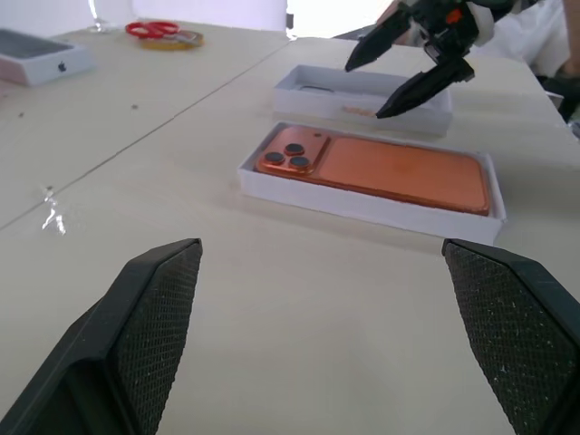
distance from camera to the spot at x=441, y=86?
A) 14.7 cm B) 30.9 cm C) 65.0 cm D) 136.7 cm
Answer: B) 30.9 cm
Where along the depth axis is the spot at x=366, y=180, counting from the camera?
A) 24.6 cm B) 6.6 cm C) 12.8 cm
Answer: A) 24.6 cm
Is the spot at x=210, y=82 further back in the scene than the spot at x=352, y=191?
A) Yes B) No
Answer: A) Yes
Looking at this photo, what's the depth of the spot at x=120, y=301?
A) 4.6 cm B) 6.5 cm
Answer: B) 6.5 cm
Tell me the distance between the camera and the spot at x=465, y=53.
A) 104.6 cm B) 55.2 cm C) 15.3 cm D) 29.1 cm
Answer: D) 29.1 cm
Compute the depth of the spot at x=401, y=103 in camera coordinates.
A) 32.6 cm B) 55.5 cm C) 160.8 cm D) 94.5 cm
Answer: A) 32.6 cm
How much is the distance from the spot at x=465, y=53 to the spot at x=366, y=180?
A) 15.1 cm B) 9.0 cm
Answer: A) 15.1 cm
